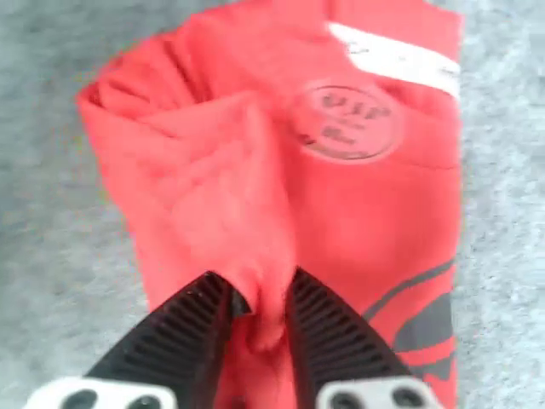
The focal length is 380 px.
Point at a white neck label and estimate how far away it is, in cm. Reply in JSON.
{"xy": [392, 55], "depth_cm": 13.3}
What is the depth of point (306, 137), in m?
0.136
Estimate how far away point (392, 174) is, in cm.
14.3
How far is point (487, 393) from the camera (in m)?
0.198
